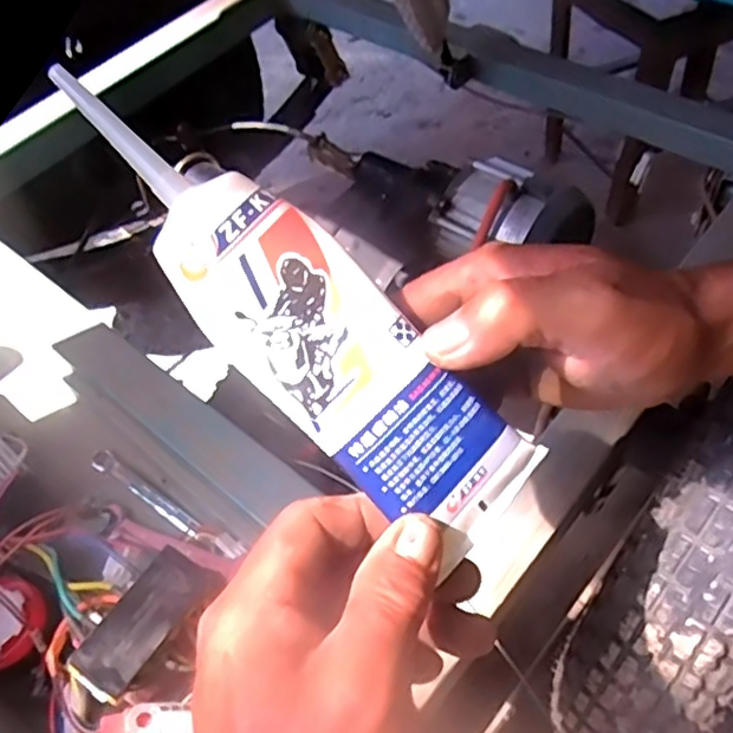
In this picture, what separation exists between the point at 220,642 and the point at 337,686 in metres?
0.040

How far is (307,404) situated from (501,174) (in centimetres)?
51.9

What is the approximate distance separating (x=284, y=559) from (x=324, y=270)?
3.84 inches

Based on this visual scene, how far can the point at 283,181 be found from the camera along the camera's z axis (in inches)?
47.61

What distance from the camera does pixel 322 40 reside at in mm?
872

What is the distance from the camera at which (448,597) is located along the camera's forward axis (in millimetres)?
260

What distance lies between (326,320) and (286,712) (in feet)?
0.400

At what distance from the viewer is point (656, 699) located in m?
0.350

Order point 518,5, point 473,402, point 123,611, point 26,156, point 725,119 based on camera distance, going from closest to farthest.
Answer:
point 473,402, point 123,611, point 725,119, point 26,156, point 518,5

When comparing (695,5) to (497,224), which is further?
(695,5)

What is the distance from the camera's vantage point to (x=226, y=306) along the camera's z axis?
9.52 inches

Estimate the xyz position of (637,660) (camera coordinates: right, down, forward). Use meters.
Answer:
(0.134, 0.145, 0.351)

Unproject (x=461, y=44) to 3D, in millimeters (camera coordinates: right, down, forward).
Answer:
(95, -321, 709)

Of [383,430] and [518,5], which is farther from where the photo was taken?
[518,5]

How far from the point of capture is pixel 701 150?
609 millimetres

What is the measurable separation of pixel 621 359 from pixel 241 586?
0.146 meters

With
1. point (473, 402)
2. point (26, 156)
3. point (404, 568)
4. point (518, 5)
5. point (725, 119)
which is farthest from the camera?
point (518, 5)

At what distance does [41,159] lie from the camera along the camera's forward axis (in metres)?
0.790

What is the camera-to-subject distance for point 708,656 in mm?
331

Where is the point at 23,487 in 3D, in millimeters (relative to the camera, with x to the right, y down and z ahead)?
(-230, 81, 477)

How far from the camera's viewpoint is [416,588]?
22.3cm

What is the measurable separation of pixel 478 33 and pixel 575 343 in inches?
22.60
